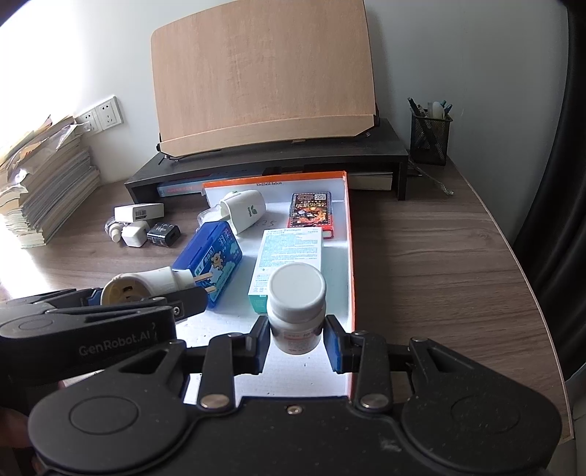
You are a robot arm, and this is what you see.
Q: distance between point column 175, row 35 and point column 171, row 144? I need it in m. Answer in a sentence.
From point column 175, row 35 to point column 171, row 144 it is 0.217 m.
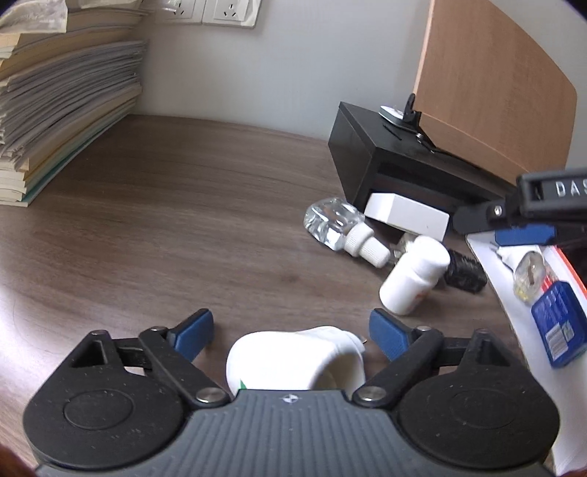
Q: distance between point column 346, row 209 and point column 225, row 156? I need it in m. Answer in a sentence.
From point column 346, row 209 to point column 225, row 156 it is 0.170 m.
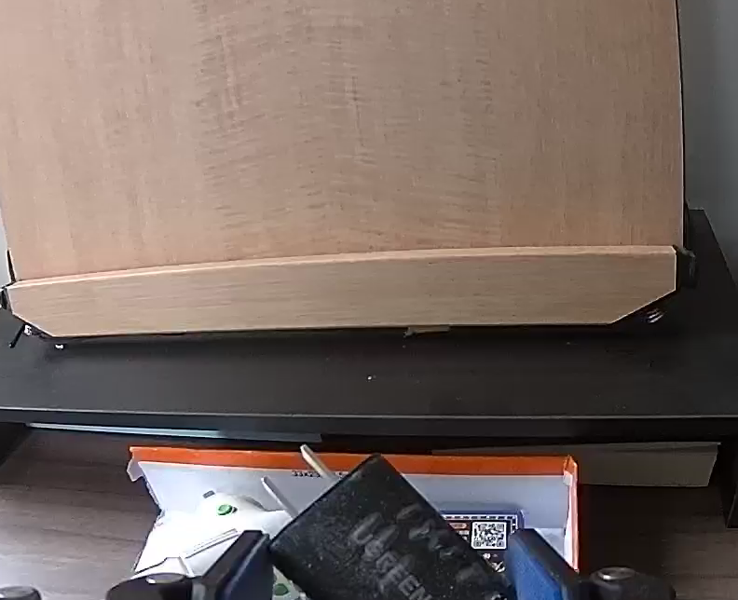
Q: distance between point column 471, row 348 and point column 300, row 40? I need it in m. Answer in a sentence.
From point column 471, row 348 to point column 300, row 40 it is 0.169 m.
